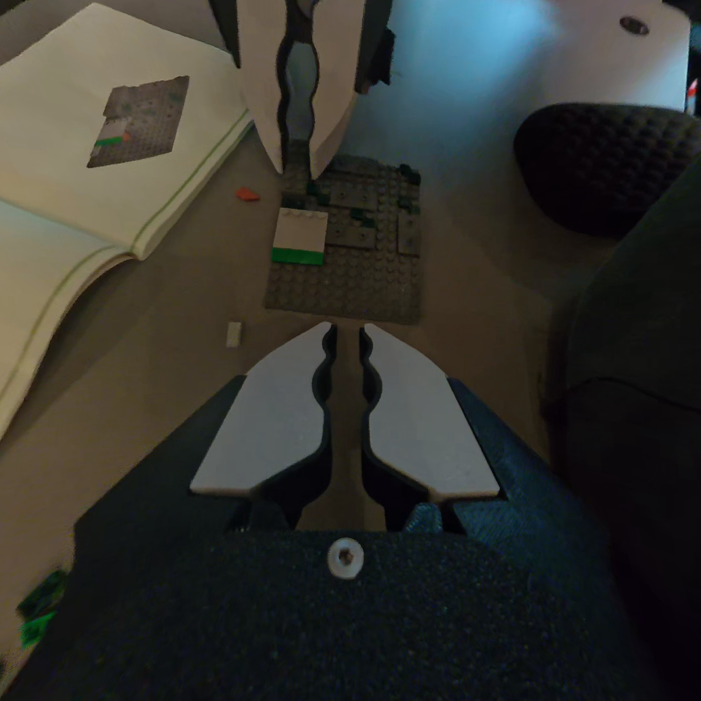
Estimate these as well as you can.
**Question:** Along the viewing direction, how far away is pixel 635,575? (Unit: m)
**Answer:** The distance between the lens and pixel 635,575 is 0.132 metres.

**Question:** Could you estimate how far pixel 155,246 is from the camera? (Unit: m)
**Answer:** In this image, the depth of pixel 155,246 is roughly 0.192 metres.

**Question:** Is pixel 317,227 located more distant from the camera compared to pixel 495,154? (Y/N)
**Answer:** N.

**Question:** Find the distance between pixel 524,165 and the camera. (Unit: m)
**Answer:** Measured from the camera, pixel 524,165 is 0.244 metres away.

**Question:** Give an estimate of the distance between pixel 635,575 and pixel 460,438. (Unit: m)
**Answer:** A straight line from pixel 635,575 to pixel 460,438 would be 0.135 metres long.

